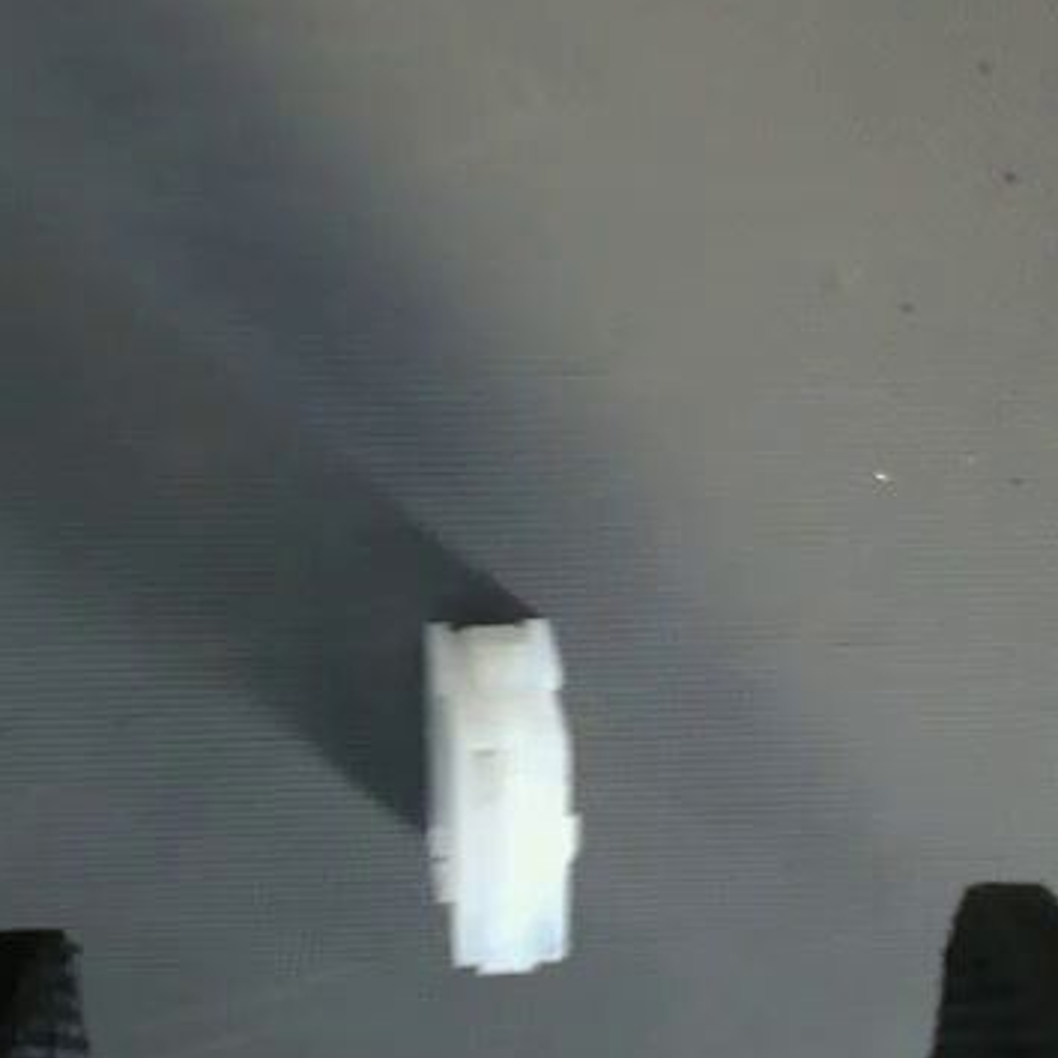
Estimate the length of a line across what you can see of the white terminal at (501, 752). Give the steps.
Physical size ≈ 3.1 cm
Opposite edges: (500, 626), (505, 973)
Size in pixels = √((505 - 500)² + (973 - 626)²) = 347 px
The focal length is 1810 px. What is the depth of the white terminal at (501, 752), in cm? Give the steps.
Distance from the camera = focal length · physical size / size in pixels = 1810 · 3.1 / 347 = 16.2 cm
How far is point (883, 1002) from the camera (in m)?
0.195
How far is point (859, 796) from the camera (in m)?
0.186
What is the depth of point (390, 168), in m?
0.162
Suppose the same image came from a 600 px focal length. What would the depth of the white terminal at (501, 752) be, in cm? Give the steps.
Distance from the camera = focal length · physical size / size in pixels = 600 · 3.1 / 347 = 5.4 cm
